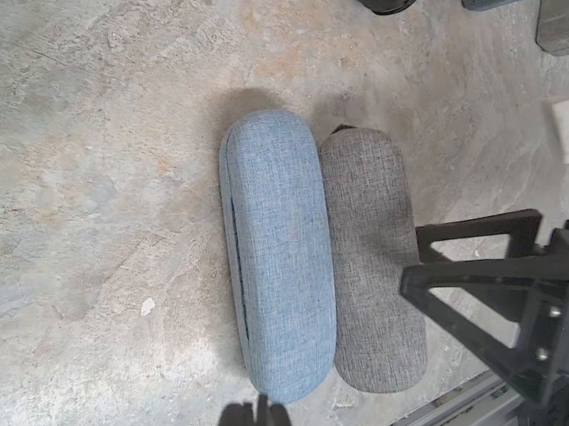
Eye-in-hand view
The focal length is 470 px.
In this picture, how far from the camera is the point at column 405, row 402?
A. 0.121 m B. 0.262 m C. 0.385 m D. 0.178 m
C
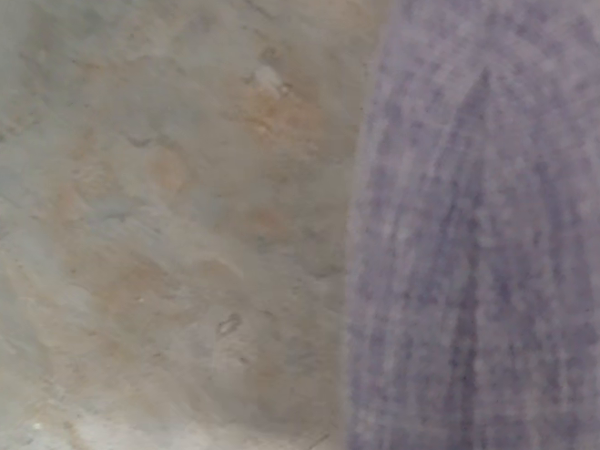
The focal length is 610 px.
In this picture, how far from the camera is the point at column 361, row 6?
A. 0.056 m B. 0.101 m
B
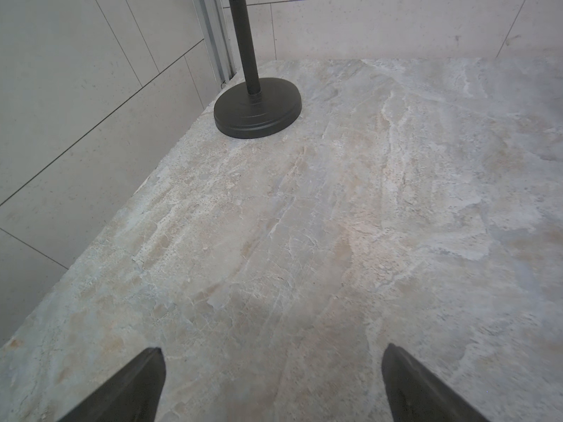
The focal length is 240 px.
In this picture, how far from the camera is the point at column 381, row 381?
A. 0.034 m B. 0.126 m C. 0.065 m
B
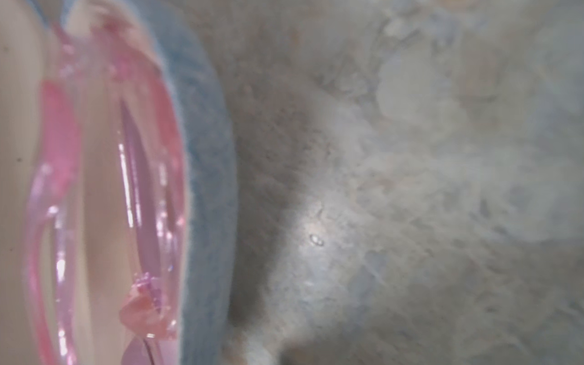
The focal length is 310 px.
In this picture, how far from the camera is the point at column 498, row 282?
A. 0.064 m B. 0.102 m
A
